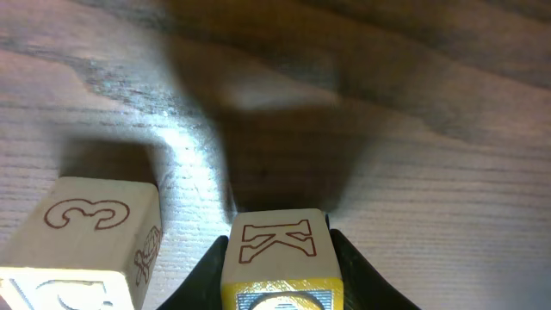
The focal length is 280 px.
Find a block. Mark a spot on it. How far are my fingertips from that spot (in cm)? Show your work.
Where the fingertips would meet: at (272, 256), depth ≈ 9.5 cm
Block: at (281, 270), depth ≈ 7.1 cm
Forward = object depth − fingertip depth = 7.1 − 9.5 = -2.4 cm
Right of the fingertips ≈ 0.3 cm
Down from the fingertips ≈ -0.5 cm
Straight-line distance = √(forward² + right² + down²) = √((-2.4)² + 0.3² + (-0.5)²) = 2.5 cm
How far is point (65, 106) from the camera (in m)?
0.072
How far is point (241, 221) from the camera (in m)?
0.089
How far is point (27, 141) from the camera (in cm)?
7.7
